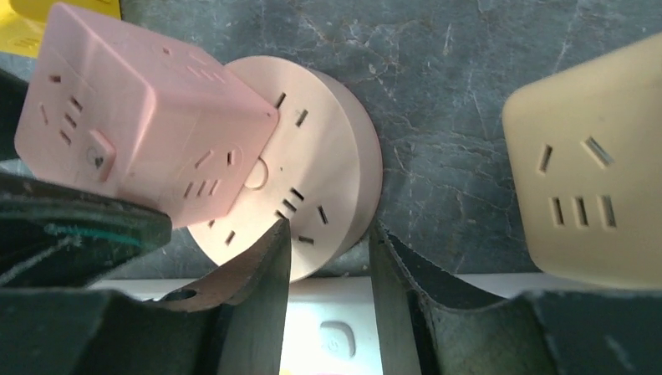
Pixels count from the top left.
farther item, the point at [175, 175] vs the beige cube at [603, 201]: point at [175, 175]
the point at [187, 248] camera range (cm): 22
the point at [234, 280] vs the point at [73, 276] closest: point at [234, 280]
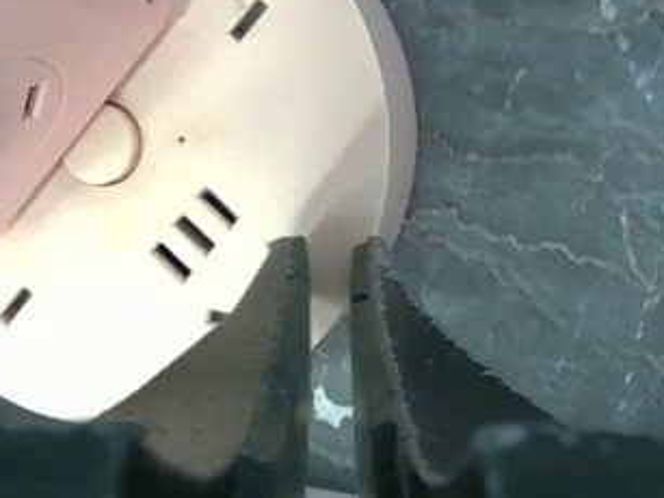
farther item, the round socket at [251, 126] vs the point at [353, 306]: round socket at [251, 126]
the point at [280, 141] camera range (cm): 15
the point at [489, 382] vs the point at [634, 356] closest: point at [489, 382]
